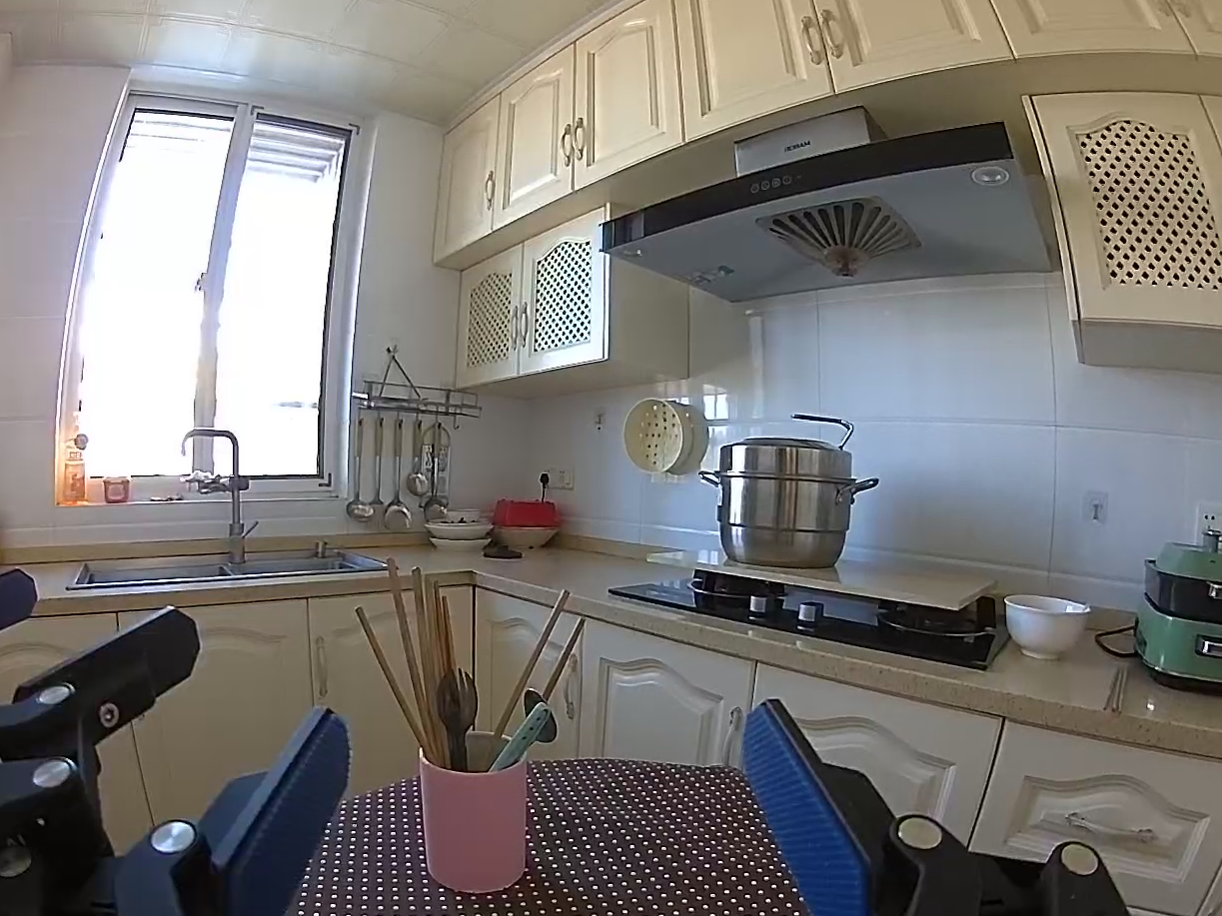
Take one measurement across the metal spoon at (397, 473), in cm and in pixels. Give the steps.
True size ~ 37.3 cm
Edges: (397, 418), (397, 530)
Size in pixels = 530 - 418 = 112 px
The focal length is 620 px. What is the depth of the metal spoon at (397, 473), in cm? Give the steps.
Distance = focal length * true size / size in pixels = 620 * 37.3 / 112 = 206.5 cm
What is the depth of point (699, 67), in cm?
103.2
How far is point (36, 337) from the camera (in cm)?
120.4
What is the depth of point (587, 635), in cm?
122.2
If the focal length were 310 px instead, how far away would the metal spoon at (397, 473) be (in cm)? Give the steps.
Distance = focal length * true size / size in pixels = 310 * 37.3 / 112 = 103.2 cm
